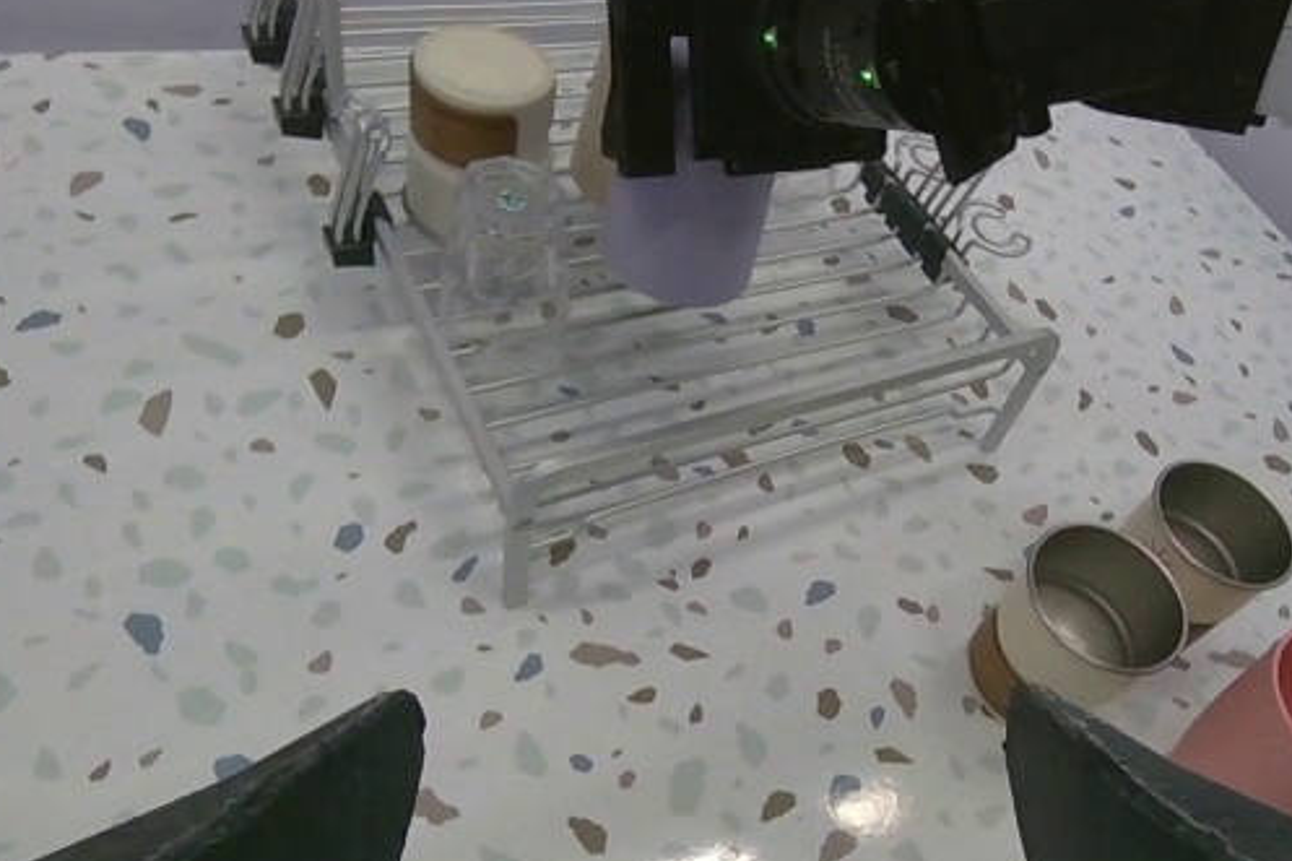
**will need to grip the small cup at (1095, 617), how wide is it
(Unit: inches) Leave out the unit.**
4.0

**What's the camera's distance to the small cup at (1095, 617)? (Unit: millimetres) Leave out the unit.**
499

